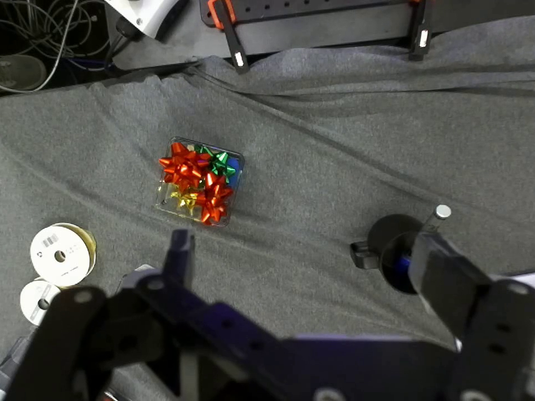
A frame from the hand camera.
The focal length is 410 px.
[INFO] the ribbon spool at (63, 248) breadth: 11.3 cm
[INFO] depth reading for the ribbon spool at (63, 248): 67.7 cm
